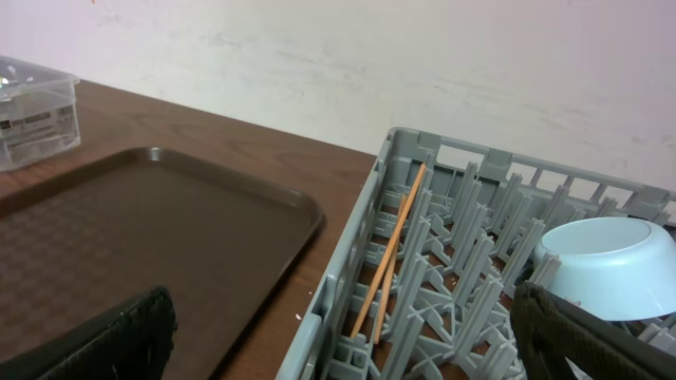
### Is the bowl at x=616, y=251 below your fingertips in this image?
No.

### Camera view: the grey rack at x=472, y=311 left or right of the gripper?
It's right for the grey rack at x=472, y=311.

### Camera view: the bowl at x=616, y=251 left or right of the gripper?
It's right for the bowl at x=616, y=251.

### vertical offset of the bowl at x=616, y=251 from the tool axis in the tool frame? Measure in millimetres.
The up/down offset of the bowl at x=616, y=251 from the tool axis, in the gripper's own frame, is 87 mm down.

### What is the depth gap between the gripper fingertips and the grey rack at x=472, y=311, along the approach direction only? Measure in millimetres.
The grey rack at x=472, y=311: 126 mm.

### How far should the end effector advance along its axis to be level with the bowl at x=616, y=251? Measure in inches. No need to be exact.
6 in in the pointing direction.

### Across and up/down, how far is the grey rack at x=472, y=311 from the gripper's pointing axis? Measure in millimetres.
It's 104 mm to the right and 122 mm down in the gripper's frame.

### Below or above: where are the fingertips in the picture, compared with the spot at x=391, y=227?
The fingertips appear below the spot at x=391, y=227 in the picture.

